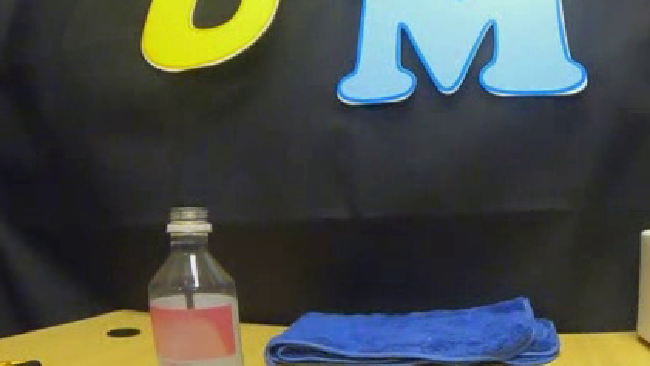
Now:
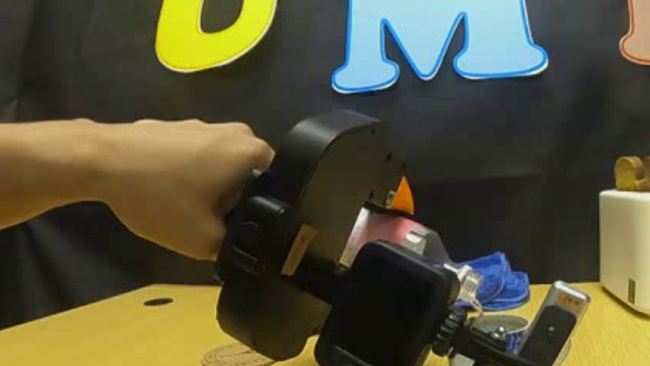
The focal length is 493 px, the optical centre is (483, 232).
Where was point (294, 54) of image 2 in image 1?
[295, 57]
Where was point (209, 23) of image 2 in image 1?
[202, 18]
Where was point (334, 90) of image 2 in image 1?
[339, 100]
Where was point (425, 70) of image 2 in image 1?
[446, 82]
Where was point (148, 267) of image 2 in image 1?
[116, 291]
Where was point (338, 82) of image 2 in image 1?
[345, 91]
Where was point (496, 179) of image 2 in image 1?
[522, 212]
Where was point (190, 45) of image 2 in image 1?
[180, 41]
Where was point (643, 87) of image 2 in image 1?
out of view
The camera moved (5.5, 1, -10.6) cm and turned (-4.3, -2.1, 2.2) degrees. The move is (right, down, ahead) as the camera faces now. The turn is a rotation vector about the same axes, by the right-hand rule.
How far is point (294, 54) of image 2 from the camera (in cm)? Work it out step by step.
In image 1: (295, 57)
Lens distortion: too large to triangulate
Depth ≈ 75.6 cm
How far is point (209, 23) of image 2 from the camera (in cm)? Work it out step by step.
In image 1: (202, 18)
Lens distortion: too large to triangulate
Depth ≈ 74.3 cm
